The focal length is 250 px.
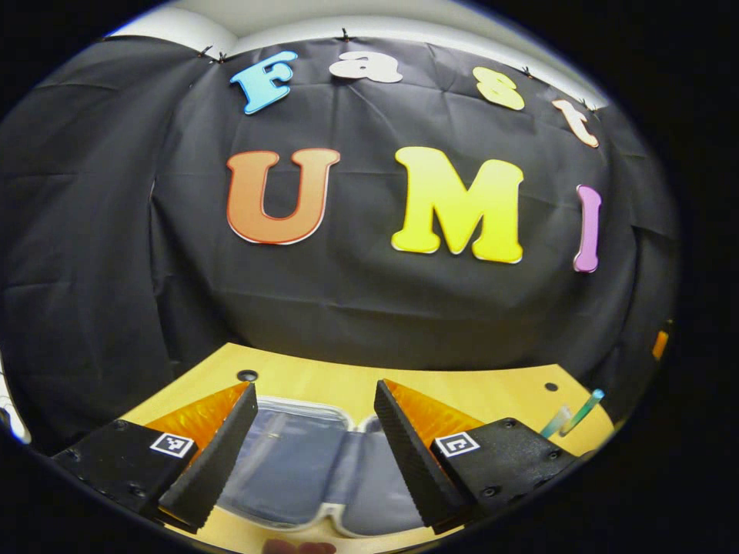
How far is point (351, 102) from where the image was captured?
511 mm

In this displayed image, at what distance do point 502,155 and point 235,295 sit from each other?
2.716 ft

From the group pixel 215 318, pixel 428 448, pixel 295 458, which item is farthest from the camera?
pixel 215 318

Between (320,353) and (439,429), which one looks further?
(320,353)

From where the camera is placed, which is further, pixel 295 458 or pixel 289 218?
pixel 289 218

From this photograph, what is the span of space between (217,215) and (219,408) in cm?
60.0

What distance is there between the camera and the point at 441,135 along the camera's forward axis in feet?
1.671

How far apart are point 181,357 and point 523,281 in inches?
39.79

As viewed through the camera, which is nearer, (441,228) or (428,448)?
(428,448)

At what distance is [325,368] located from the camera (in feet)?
1.759

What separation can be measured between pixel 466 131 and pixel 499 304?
1.670 ft

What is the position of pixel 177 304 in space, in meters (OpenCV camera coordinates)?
(-0.541, 0.090, 0.535)

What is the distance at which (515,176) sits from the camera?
509mm

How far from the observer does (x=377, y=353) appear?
58.1 cm

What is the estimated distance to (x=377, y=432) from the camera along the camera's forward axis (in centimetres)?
30.8

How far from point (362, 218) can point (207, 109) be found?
2.154ft

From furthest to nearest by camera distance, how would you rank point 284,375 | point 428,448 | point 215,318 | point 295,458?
point 215,318
point 284,375
point 295,458
point 428,448

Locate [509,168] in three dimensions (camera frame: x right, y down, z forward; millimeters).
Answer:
(385, -316, 507)

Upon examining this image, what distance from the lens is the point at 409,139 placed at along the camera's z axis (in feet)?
1.683

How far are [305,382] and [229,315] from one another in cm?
29.9

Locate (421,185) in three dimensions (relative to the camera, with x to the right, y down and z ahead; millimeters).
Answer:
(127, -235, 520)

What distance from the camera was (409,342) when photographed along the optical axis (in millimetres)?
574

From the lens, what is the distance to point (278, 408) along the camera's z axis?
303 millimetres
